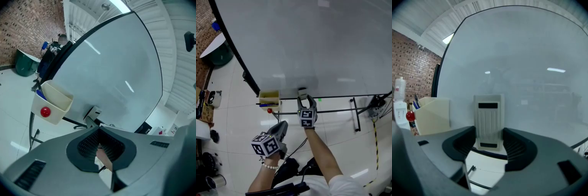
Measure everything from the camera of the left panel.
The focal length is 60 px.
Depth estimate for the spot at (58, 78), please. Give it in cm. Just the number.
21.1
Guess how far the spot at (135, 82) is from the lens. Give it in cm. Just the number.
35.0
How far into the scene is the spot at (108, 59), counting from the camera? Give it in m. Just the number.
0.239
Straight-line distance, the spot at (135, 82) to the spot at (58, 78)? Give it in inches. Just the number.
17.6
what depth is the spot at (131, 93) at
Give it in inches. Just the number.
15.1
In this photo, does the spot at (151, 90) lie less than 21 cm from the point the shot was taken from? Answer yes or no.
No.
